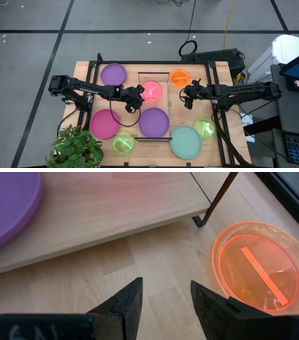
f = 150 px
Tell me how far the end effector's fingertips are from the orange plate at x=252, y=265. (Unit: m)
0.184 m.
